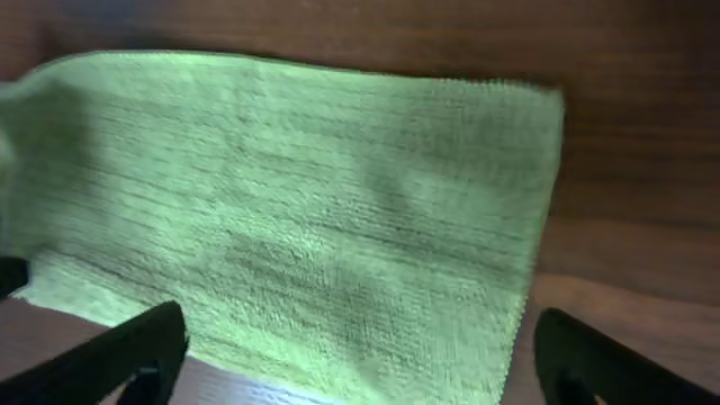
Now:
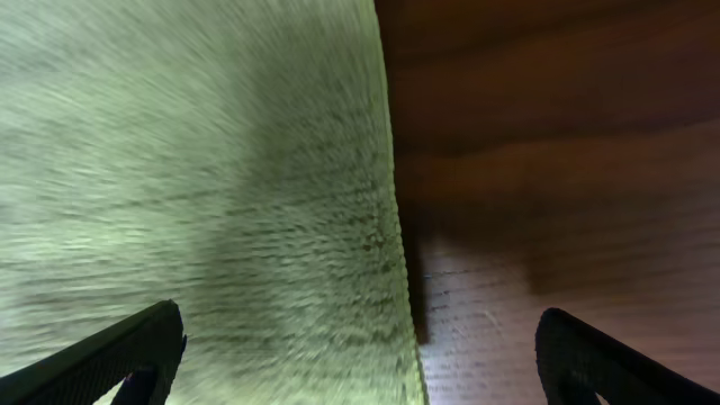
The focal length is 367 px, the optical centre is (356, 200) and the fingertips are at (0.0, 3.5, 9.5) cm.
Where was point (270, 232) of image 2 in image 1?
[420, 286]
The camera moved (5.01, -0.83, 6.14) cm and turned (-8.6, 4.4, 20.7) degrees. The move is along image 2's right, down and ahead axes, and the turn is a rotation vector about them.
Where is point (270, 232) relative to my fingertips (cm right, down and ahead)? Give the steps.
In image 1: (420, 286)
Lens distortion: small
With the camera's turn undone = (420, 286) rotated by (8.6, -4.4, -20.7) degrees = (407, 208)
Parallax in x = 407 - 270 = 137 px
Pixels from centre = 407 - 356 = 51 px
Depth = (focal length * move right - pixels from centre * move ahead) / parallax = (367 * 5.01 - 51 * 6.14) / 137 = (1838.67 - 313.14) / 137 = 1525.53 / 137 = 11.1 cm
Right of the camera = (x - centre x) * depth / focal length = (270 - 356) * 11.1 / 367 = -2.6 cm
Down from the camera = (y - centre y) * depth / focal length = (232 - 200) * 11.1 / 367 = 1.0 cm
From the fingertips = (right, down, depth) - fingertips = (-2.6, 1.0, 11.1) - (0.0, 3.5, 9.5) = (-2.6, -2.5, 1.6) cm
Between the fingers? no
